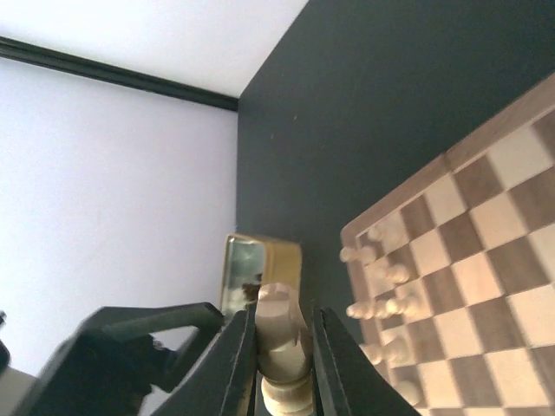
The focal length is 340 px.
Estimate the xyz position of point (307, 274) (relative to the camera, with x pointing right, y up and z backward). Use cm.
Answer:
(4.6, -9.0, -46.9)

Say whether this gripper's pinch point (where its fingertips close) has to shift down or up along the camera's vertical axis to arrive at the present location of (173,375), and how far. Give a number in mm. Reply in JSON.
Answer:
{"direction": "down", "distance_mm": 64}

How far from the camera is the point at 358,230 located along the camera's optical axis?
345 millimetres

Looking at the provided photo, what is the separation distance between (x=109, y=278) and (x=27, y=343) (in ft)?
0.562

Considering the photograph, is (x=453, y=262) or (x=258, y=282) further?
(x=258, y=282)

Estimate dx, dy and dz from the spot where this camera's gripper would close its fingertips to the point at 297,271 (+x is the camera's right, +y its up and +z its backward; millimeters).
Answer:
(31, -56, -387)

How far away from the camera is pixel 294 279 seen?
1.574 ft

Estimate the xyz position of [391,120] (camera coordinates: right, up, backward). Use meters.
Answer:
(0.123, 0.093, -0.353)

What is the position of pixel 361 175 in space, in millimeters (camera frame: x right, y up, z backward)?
(100, 38, -389)

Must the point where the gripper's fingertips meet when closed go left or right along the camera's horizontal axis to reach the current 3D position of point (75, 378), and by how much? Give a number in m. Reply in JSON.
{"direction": "left", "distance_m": 0.104}

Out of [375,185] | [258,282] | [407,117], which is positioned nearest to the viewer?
[407,117]

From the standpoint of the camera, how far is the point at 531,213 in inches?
7.99

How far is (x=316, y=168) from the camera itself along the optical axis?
0.474m

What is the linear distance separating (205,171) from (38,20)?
432 millimetres

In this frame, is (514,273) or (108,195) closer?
(514,273)

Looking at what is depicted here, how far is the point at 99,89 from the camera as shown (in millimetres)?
763

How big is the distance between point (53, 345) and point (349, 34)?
724mm

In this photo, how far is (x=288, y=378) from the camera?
8.5 centimetres

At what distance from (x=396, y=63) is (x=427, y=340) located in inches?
10.71

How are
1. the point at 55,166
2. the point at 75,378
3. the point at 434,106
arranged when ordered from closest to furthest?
1. the point at 75,378
2. the point at 434,106
3. the point at 55,166

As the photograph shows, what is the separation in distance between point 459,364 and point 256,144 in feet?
1.798

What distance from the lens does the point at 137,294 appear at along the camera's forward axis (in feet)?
2.313

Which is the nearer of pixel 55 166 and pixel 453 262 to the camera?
pixel 453 262

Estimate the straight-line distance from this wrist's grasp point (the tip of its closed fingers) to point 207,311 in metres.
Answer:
0.090

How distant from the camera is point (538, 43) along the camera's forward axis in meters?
0.232

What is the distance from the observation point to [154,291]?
0.721 metres

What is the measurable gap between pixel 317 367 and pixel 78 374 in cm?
15.6
